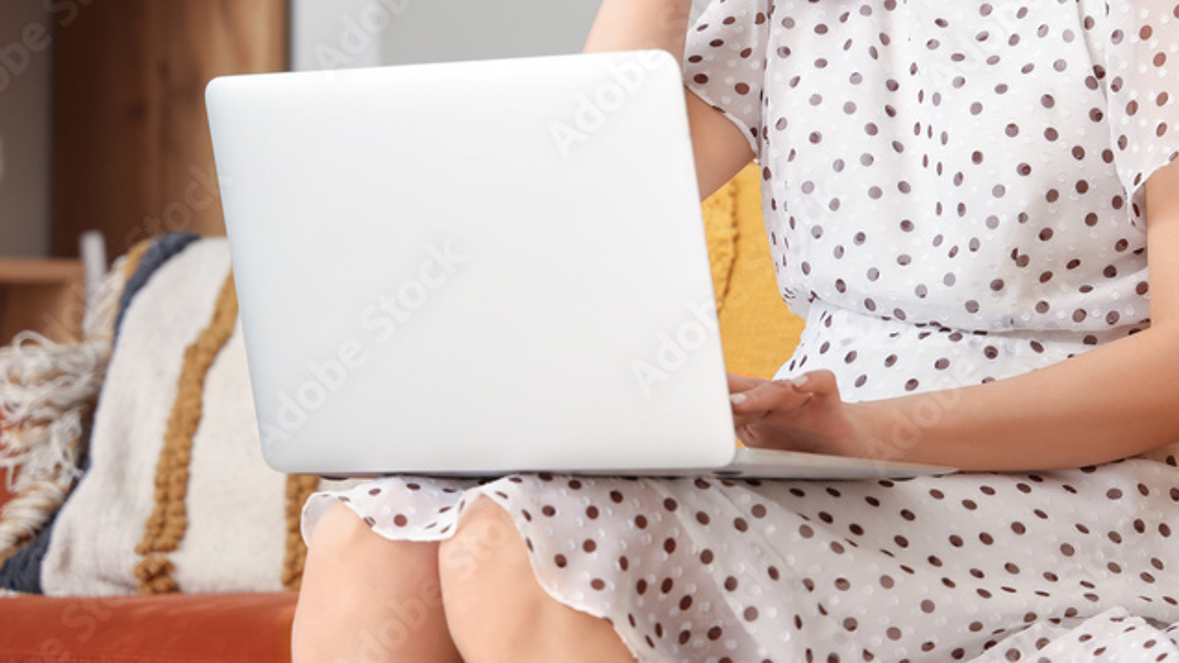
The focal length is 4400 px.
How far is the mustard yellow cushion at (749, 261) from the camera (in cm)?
363.5
